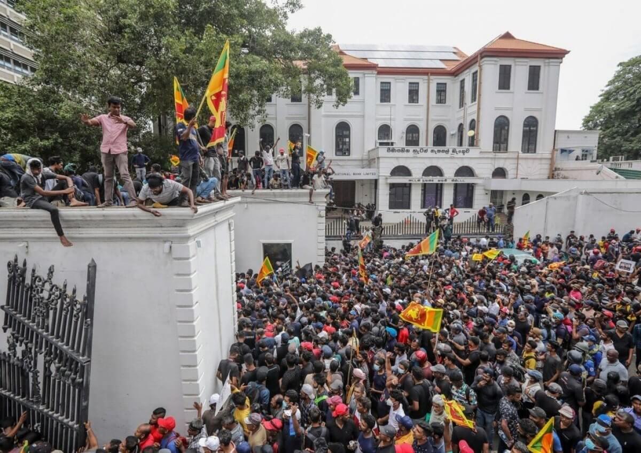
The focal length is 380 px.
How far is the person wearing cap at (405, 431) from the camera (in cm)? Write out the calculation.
Edge pixels: (404, 415), (404, 443)
Real span ≈ 34.4 cm
Apparent span = 443 - 415 = 28 px
Depth = focal length · real span / apparent span = 380 · 34.4 / 28 = 466.9 cm
